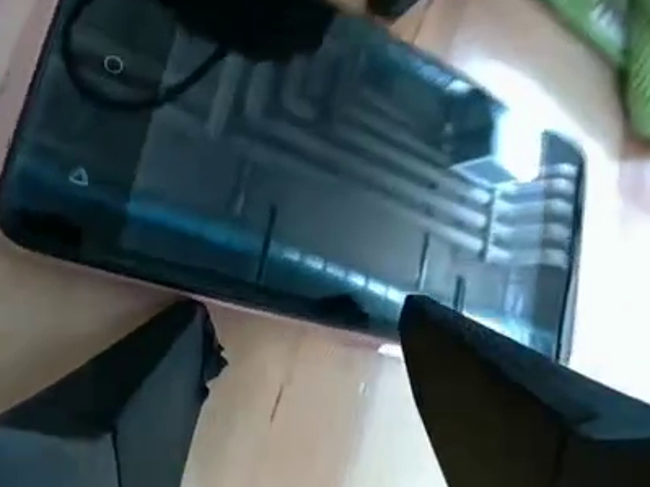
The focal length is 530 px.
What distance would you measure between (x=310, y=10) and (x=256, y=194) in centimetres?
4.8

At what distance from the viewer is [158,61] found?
0.105 metres

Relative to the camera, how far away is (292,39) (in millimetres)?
123

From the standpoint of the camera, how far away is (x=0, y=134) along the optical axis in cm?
9.2

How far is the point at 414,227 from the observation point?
0.136m

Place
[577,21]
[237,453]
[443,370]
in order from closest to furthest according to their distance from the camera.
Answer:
[443,370]
[237,453]
[577,21]

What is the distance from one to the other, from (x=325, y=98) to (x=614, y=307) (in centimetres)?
13.3

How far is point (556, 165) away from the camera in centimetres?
17.0

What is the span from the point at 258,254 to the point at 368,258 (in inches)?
1.14

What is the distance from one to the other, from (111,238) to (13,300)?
21 millimetres

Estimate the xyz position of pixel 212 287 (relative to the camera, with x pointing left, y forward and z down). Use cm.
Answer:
(2.3, 10.7, 0.9)

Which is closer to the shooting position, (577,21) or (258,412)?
(258,412)

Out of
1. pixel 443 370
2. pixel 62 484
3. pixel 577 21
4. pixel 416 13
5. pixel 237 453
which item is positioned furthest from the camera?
pixel 577 21

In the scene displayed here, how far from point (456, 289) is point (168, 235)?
7.7 cm

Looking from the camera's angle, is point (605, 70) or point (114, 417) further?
point (605, 70)

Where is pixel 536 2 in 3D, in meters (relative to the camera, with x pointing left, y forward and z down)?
(-0.072, 0.186, -0.082)

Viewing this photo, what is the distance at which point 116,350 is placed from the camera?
0.246 feet

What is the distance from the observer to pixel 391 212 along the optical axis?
0.133 m

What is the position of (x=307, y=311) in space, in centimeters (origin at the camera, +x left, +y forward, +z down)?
(0.4, 11.8, 1.5)

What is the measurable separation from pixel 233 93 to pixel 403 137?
47 millimetres

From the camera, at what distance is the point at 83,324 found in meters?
0.097

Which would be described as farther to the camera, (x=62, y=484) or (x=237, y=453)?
(x=237, y=453)

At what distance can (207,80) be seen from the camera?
0.110 meters
